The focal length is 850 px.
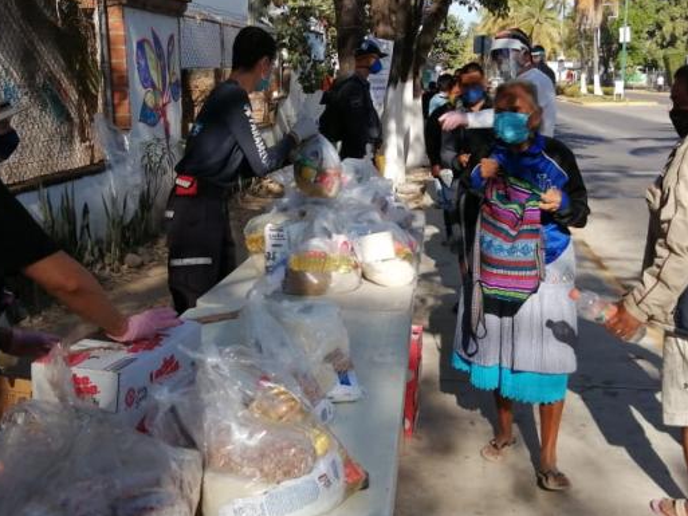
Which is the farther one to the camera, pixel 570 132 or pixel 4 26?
pixel 570 132

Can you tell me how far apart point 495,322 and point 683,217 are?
983mm

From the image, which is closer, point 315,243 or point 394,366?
point 394,366

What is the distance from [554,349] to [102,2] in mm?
6183

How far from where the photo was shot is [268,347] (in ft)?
7.95

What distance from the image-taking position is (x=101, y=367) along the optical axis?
2018 millimetres

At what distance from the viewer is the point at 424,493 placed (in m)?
3.76

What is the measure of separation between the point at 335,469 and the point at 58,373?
70 cm

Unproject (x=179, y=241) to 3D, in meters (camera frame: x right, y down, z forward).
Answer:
(-0.80, -0.08, 4.07)

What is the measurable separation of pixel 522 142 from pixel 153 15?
6557 mm

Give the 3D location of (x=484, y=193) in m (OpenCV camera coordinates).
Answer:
(0.61, -0.28, 3.68)

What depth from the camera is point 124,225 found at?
8.15 metres

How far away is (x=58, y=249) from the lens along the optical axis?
184 cm

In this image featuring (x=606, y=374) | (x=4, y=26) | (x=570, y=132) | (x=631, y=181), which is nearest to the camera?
(x=606, y=374)

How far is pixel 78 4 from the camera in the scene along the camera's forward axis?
799 centimetres

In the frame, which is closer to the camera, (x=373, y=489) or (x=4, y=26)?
(x=373, y=489)

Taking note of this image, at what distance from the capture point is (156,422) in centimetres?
188

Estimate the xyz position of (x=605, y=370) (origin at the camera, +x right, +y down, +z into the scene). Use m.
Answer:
(1.59, 0.69, 5.24)

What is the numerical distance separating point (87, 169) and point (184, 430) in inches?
254

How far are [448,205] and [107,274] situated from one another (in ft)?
11.5

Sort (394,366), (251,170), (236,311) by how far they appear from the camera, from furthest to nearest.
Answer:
(251,170) → (236,311) → (394,366)

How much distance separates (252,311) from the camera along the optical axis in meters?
2.62

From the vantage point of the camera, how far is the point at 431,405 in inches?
188
